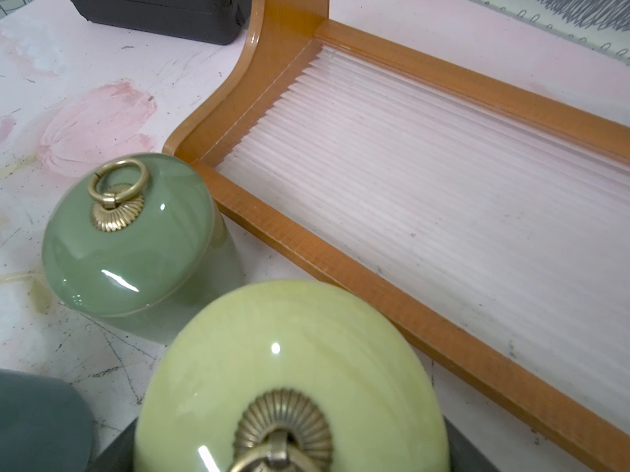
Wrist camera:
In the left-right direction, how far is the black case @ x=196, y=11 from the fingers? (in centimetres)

left by 8.0

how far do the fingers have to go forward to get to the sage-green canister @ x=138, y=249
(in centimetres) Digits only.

4.4

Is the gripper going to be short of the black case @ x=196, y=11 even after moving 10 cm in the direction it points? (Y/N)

Y

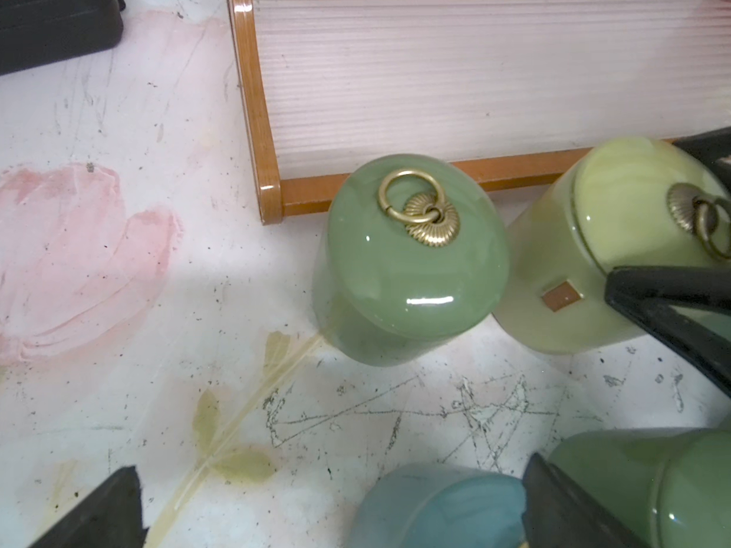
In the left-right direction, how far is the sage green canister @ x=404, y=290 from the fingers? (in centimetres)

right by 2.4

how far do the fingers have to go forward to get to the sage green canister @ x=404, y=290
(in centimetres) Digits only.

5.9

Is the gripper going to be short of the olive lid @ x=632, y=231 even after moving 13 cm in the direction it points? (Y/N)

N

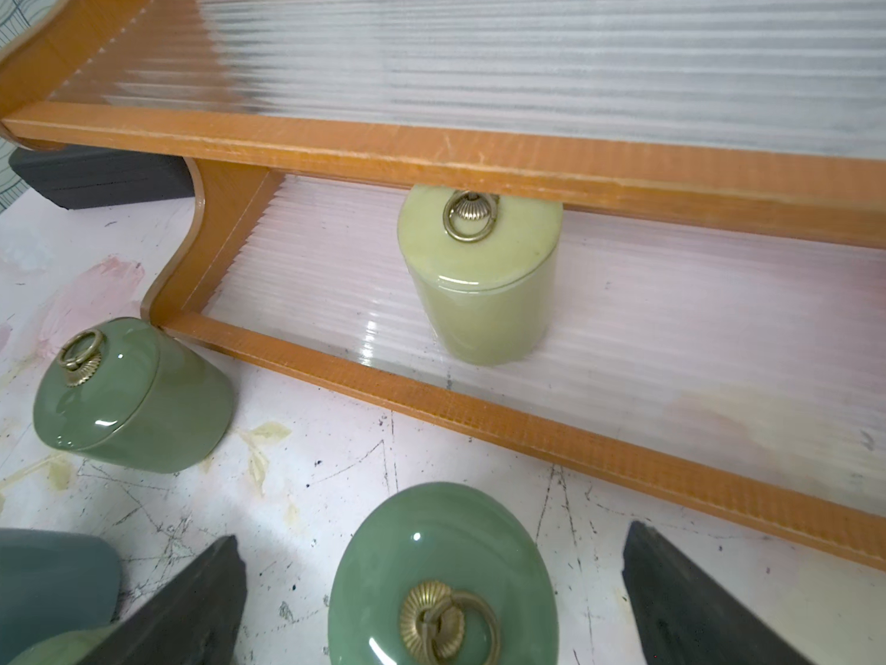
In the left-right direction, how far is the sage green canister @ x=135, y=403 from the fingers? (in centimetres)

left by 15.9

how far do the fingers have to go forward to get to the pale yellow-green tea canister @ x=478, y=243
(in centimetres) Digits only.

10.8

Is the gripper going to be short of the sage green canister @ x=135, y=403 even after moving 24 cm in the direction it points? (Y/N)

N

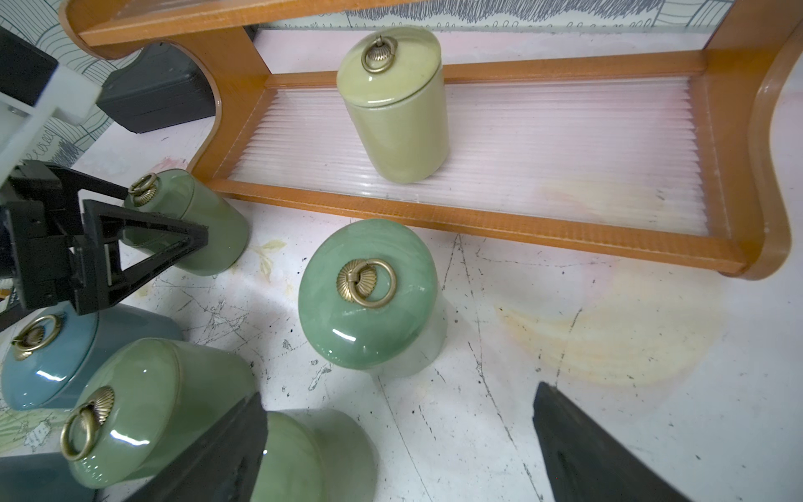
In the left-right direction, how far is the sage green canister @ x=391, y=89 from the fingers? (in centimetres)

left by 0.6

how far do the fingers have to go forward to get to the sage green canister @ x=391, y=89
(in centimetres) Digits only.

14.8

